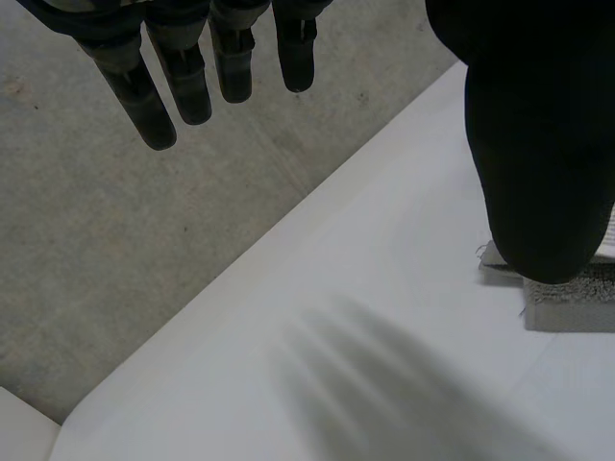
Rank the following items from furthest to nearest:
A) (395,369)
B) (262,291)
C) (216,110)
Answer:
1. (216,110)
2. (262,291)
3. (395,369)

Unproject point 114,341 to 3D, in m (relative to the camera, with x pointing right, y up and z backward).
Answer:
(-0.325, -0.181, -0.629)

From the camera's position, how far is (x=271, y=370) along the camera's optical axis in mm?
341

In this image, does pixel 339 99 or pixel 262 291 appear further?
pixel 339 99

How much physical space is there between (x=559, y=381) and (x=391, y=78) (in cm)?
69.5

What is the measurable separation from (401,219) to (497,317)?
0.609 feet

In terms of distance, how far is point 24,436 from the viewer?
1.714 feet

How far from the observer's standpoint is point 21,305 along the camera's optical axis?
1.874ft

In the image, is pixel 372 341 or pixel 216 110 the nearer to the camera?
pixel 372 341

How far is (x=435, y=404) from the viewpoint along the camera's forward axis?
0.720ft

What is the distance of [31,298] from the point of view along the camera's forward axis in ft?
1.883

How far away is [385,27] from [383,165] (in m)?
0.347

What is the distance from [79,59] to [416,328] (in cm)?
60.3

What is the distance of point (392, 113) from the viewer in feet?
2.531

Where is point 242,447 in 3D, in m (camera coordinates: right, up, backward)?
(-0.050, -0.163, -0.286)

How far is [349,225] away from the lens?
19.06 inches

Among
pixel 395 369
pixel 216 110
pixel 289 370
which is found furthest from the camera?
pixel 216 110

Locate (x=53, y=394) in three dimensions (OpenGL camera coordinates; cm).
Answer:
(-41.2, -26.0, -60.4)

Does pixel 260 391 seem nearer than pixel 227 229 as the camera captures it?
Yes

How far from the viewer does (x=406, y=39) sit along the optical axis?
763 mm

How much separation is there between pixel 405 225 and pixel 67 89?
20.81 inches

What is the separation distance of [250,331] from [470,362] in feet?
0.855

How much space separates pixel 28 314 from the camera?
1.889 ft
